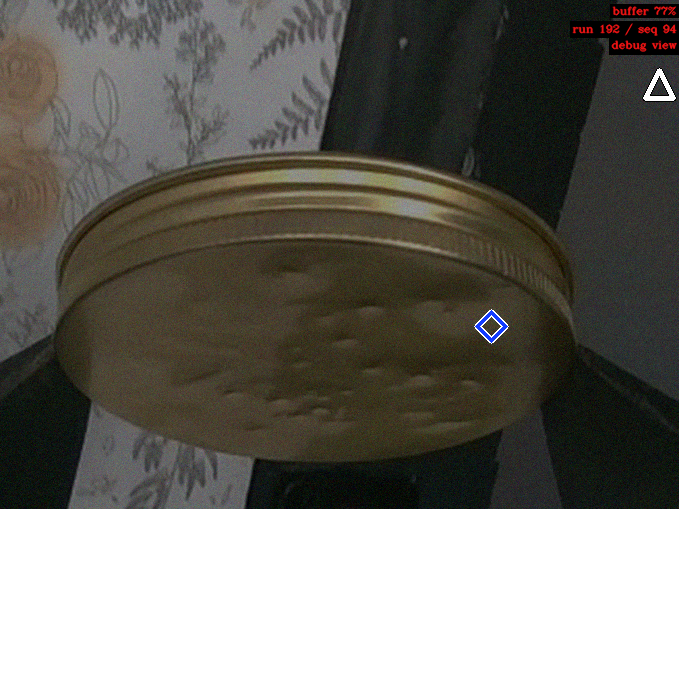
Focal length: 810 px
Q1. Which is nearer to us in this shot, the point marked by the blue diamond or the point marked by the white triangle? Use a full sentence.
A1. Measured from the camera, the closer of the point marked by the blue diamond and the point marked by the white triangle is the point marked by the blue diamond.

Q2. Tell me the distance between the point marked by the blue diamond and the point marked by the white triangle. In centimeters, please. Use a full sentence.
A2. The real-world distance between the point marked by the blue diamond and the point marked by the white triangle is approximately 30.4 cm.

